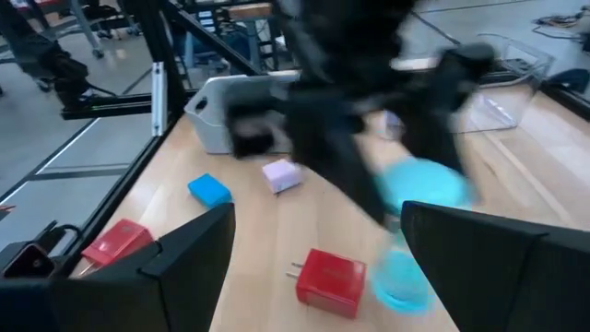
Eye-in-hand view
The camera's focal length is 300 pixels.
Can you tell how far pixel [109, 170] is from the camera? approximately 201.5 cm
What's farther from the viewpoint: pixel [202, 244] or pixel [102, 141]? pixel [102, 141]
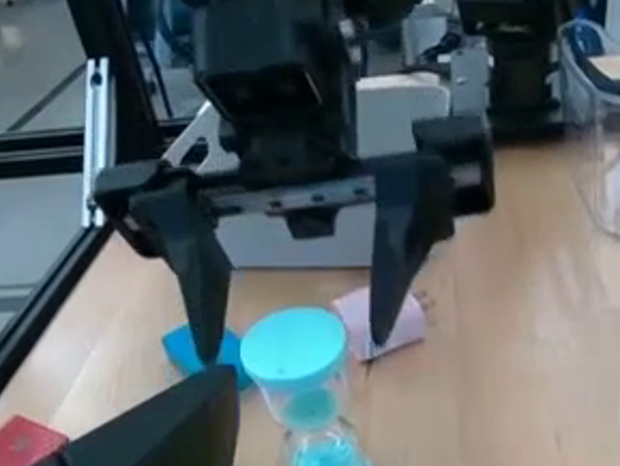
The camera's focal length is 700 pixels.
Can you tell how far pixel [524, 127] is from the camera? approximately 60.3 cm
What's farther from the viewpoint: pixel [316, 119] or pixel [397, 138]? pixel [397, 138]
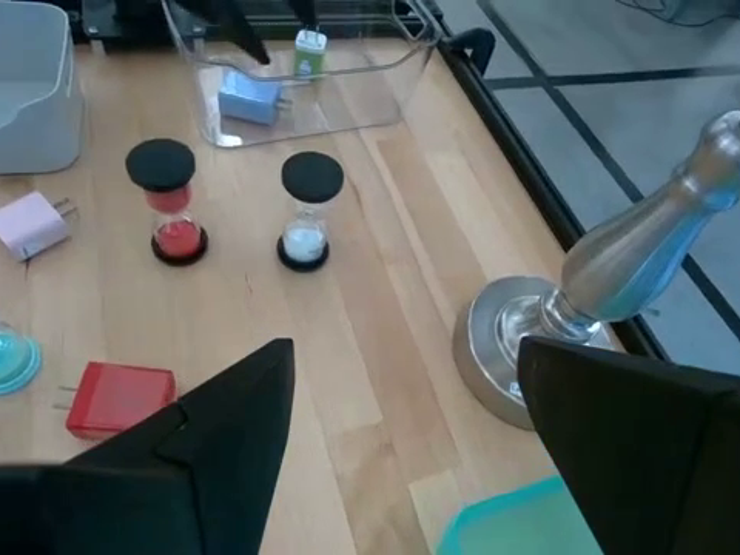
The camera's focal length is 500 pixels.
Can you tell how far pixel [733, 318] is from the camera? approximately 170.4 cm
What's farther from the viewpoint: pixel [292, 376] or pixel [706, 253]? pixel [706, 253]
